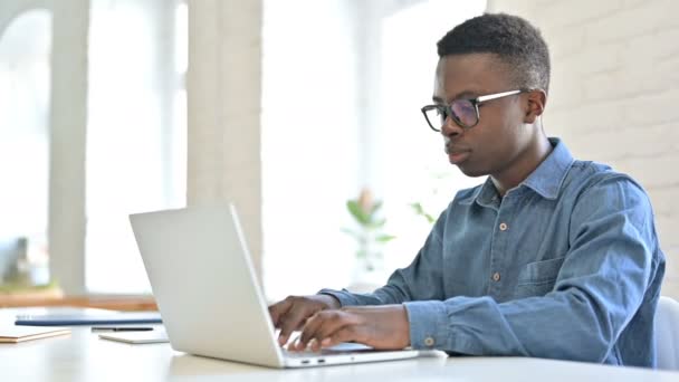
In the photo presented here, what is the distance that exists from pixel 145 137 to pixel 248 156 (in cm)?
148

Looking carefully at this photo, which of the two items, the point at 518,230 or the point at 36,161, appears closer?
the point at 518,230

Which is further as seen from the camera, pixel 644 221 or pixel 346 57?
pixel 346 57

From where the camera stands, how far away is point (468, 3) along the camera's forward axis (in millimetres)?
3449

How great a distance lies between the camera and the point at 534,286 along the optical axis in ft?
4.65

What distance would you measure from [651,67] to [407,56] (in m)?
1.67

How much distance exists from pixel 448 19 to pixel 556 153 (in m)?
2.11

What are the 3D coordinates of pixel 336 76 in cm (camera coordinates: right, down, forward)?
(-1, -50, 405)

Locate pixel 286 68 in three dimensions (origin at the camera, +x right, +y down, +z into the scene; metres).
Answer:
(-0.23, -0.52, 3.99)

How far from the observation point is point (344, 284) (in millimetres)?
3939

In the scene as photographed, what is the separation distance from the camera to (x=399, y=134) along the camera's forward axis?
3.85 meters

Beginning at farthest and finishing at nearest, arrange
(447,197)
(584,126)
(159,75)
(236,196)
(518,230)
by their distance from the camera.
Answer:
1. (159,75)
2. (236,196)
3. (447,197)
4. (584,126)
5. (518,230)

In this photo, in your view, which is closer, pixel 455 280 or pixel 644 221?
pixel 644 221

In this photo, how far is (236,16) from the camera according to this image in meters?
4.12

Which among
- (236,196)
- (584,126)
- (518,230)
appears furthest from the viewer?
(236,196)

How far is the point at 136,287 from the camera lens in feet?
17.2

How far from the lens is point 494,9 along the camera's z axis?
274cm

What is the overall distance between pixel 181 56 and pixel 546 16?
3.10 meters

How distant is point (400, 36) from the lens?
385 cm

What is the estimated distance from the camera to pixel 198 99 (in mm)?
4391

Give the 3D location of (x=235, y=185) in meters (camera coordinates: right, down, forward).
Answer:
(-0.46, -0.02, 4.12)

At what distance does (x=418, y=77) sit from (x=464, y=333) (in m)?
2.68

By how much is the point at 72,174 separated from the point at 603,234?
185 inches
